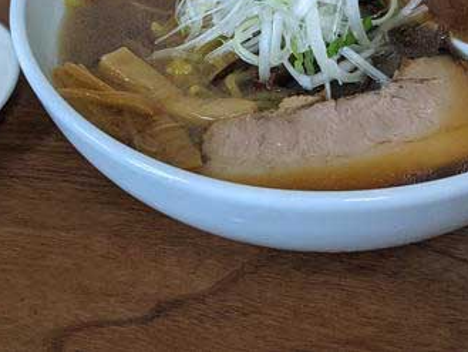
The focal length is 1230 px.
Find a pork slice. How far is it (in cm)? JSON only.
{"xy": [336, 124], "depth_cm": 38.9}
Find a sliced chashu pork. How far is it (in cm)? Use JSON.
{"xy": [379, 130], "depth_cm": 38.6}
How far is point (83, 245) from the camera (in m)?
0.41
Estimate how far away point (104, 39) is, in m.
0.44
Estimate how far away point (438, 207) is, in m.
0.35
